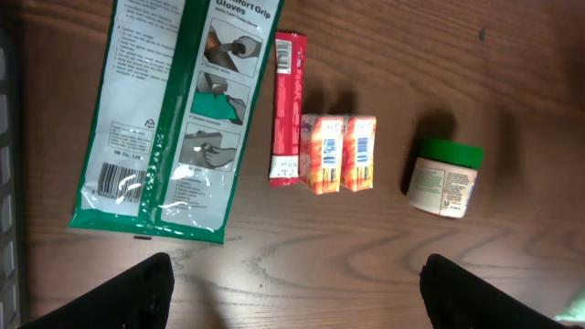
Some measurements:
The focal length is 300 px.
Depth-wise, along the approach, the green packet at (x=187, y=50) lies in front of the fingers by 20.7 cm.
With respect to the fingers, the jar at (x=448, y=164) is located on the right.
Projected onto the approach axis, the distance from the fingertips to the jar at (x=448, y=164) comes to 22.0 cm.
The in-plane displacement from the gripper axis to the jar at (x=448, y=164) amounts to 16.8 cm to the right and 7.0 cm down.
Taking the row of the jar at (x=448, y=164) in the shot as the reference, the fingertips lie below it.
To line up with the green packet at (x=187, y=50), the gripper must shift left.
